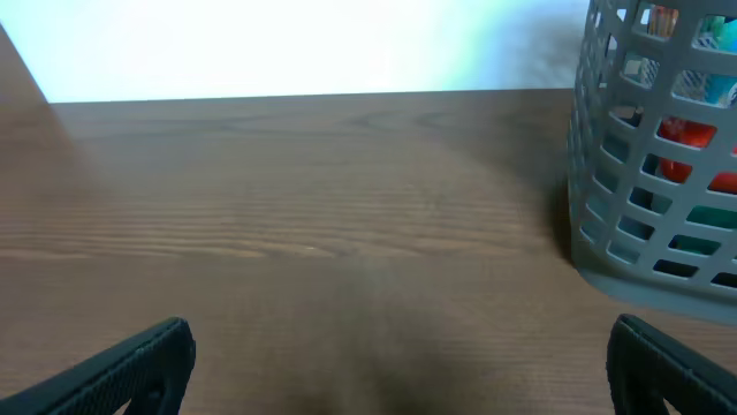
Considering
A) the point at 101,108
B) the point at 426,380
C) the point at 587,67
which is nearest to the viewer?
the point at 426,380

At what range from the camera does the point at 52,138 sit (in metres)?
0.518

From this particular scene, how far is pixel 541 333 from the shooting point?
25.8cm

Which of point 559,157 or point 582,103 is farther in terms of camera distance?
point 559,157

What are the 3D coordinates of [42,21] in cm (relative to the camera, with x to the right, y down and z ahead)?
(-47.9, -27.2, 54.0)

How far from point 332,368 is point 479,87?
1.636 feet

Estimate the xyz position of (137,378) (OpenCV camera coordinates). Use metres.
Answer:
(-0.048, 0.035, 0.075)

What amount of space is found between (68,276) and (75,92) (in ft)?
1.457

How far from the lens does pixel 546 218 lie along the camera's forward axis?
13.86 inches

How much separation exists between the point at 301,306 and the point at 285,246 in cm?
7.0

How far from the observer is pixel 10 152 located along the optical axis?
49.0cm

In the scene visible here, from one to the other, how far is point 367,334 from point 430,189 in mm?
181

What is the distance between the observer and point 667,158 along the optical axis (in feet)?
0.628

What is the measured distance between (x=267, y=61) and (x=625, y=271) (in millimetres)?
534

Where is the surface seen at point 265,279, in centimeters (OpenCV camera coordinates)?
(-8.7, 5.9, 30.6)

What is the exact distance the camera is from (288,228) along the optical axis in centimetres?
35.4

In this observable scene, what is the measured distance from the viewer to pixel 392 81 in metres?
0.590

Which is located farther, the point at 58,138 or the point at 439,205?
the point at 58,138

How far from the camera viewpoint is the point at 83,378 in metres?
0.064

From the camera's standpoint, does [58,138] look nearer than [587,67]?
No

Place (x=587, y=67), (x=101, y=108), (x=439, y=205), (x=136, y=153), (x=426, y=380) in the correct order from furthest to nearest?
(x=101, y=108)
(x=136, y=153)
(x=439, y=205)
(x=587, y=67)
(x=426, y=380)

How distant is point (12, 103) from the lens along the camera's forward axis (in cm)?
55.9

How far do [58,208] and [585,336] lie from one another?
0.506m
